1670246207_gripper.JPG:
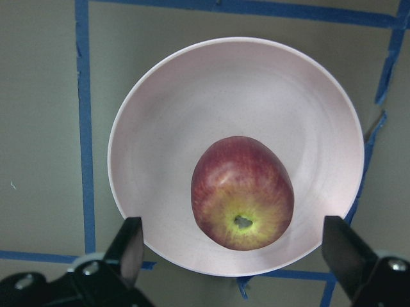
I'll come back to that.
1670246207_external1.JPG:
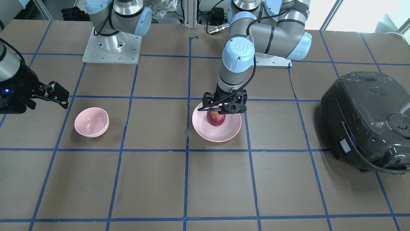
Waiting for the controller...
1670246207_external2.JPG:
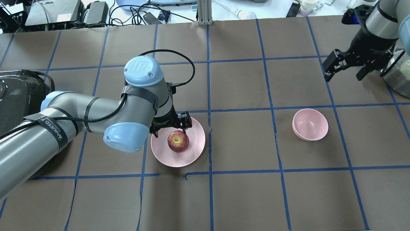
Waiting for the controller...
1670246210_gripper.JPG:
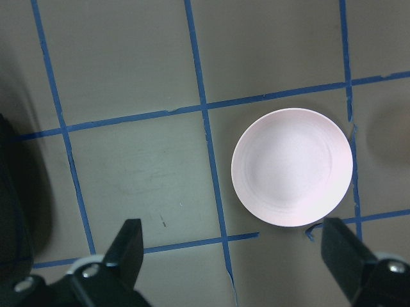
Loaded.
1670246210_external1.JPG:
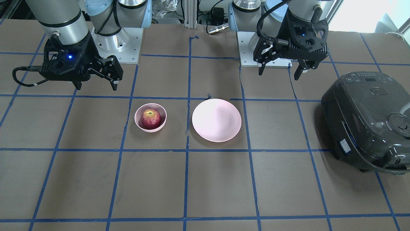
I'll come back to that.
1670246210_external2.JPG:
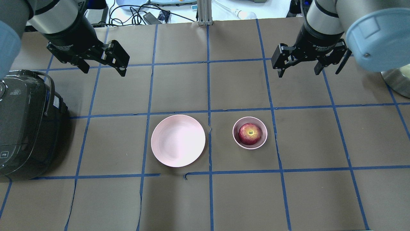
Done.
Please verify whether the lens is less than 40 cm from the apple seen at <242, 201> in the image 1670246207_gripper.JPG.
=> Yes.
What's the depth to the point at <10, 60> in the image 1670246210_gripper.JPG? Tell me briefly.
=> Around 48.0 cm.
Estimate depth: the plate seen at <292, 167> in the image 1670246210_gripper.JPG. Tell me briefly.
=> Around 50.5 cm.
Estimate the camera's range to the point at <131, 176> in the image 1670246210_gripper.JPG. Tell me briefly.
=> Roughly 51.4 cm from the viewpoint.
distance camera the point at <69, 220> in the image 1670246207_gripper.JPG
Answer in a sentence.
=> It's about 27.5 cm away.
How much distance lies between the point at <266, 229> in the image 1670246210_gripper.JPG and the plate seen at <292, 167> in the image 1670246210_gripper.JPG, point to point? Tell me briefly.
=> Roughly 12.2 cm.
